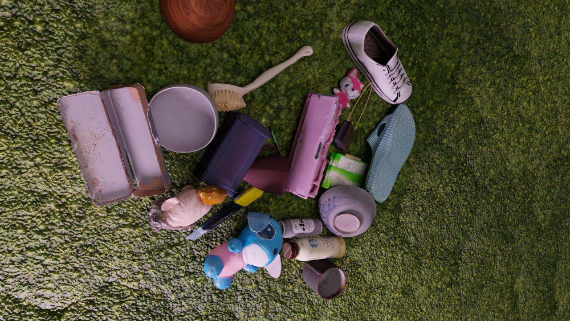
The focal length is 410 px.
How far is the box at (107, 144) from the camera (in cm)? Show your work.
Edges: (95, 90), (126, 199)
True size across the view ~ 20.9 cm
Size in pixels = sqrt((126 - 95)**2 + (199 - 90)**2) = 113 px
Depth = focal length * true size / size in pixels = 410 * 20.9 / 113 = 75.8 cm
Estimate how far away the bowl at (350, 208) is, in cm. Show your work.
Edges: (318, 211), (376, 211)
True size across the view ~ 14.0 cm
Size in pixels = 376 - 318 = 58 px
Depth = focal length * true size / size in pixels = 410 * 14.0 / 58 = 99.0 cm
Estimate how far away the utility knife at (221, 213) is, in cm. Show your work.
Edges: (189, 239), (259, 189)
True size across the view ~ 19.0 cm
Size in pixels = sqrt((259 - 189)**2 + (239 - 189)**2) = 86 px
Depth = focal length * true size / size in pixels = 410 * 19.0 / 86 = 90.6 cm
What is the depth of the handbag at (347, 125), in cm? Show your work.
Edges: (370, 83), (338, 148)
True size across the view ~ 17.6 cm
Size in pixels = sqrt((370 - 338)**2 + (148 - 83)**2) = 72 px
Depth = focal length * true size / size in pixels = 410 * 17.6 / 72 = 100.2 cm
